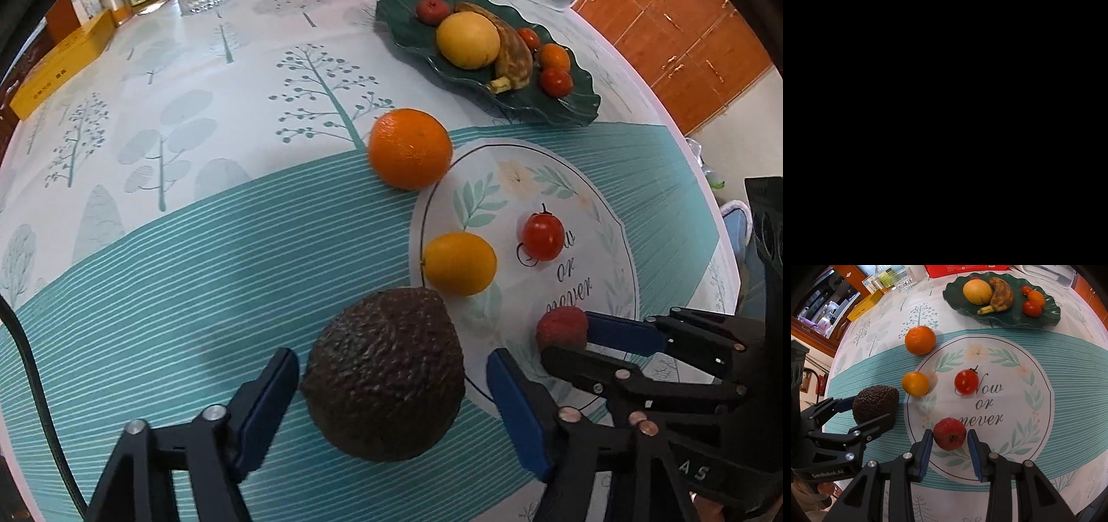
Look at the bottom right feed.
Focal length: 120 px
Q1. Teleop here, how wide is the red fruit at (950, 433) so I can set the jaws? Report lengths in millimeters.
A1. Somewhere near 33 millimeters.

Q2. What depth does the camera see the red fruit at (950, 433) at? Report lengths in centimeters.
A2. Approximately 10.9 centimeters.

